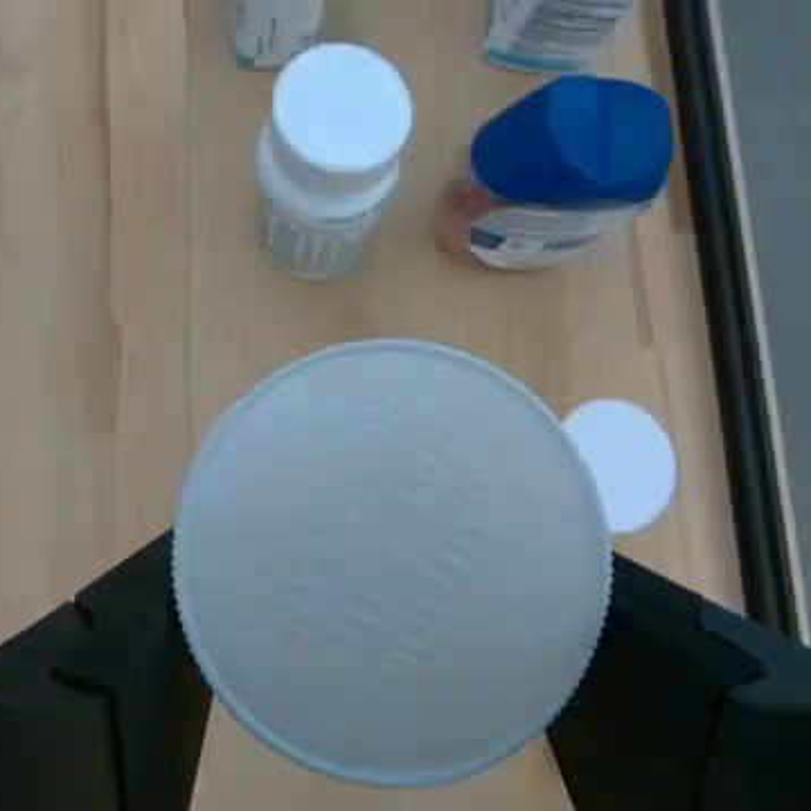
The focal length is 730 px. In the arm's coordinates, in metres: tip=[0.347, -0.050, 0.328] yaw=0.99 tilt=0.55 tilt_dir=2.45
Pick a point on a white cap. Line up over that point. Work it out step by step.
White cap: pixel (390, 541)
Where the gripper would land: (372, 534)
Gap right in the picture ≈ -0.004 m
Gap up in the picture ≈ -0.001 m
Picture right, in the arm's axes = (cos(yaw), sin(yaw)) = (cos(0.99), sin(0.99)) = (0.549, 0.836)
Picture up, in the arm's axes = (-sin(yaw), cos(yaw)) = (-0.836, 0.549)
Move = gap right * picture right + gap up * picture up = -0.004 * (0.549, 0.836) + (-0.001) * (-0.836, 0.549) = (-0.001, -0.004) m
New position = tip + move = (0.347, -0.050) + (-0.001, -0.004) = (0.346, -0.054) m
Distance to move = sqrt((-0.001)^2 + (-0.004)^2) = 0.004 m
Lined up already (within 0.02 m)? 0.004 < 0.02, so yes
